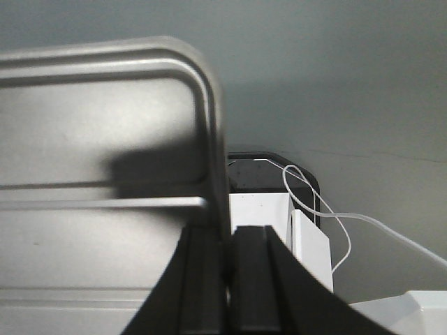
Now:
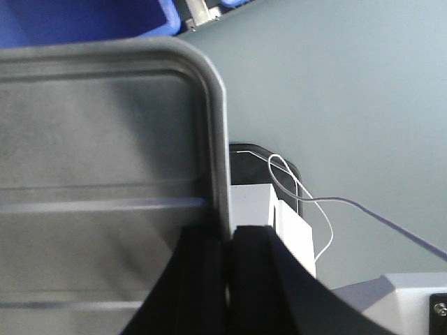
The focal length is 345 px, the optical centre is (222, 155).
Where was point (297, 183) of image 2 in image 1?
[315, 195]
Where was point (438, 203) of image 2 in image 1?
out of view
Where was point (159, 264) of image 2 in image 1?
hidden
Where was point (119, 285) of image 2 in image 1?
hidden
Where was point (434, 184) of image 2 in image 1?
out of view
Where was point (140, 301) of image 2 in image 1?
hidden
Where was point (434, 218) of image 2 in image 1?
out of view
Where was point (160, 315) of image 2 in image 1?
on the gripper
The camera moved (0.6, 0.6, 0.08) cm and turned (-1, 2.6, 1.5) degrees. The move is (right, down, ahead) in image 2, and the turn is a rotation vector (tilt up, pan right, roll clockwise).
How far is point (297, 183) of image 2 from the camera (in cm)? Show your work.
In image 1: (315, 195)
Lens distortion: small
Without the rotation = (315, 195) rotated by (1, -2.6, -1.5) degrees = (299, 186)
Disparity in y = 186 - 183 = 3 px, too small to triangulate
Depth by eye ≈ 115.0 cm
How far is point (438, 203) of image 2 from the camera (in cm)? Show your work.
In image 1: out of view, so can't triangulate
Depth by eye ≈ 107.2 cm
